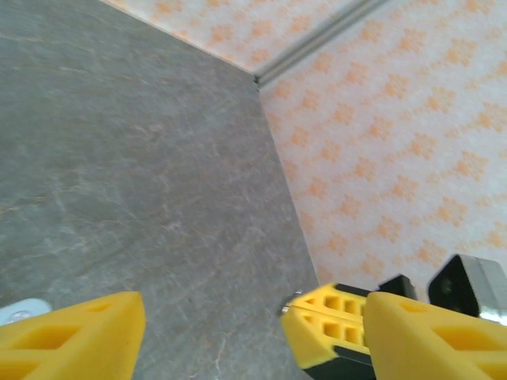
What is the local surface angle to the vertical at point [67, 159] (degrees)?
Around 90°
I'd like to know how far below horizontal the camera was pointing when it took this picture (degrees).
Around 34°
